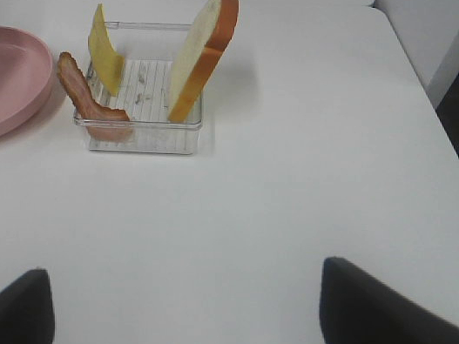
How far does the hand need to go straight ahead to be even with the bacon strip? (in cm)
Still 35 cm.
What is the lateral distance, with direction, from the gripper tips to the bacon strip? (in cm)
Maybe 10 cm to the left.
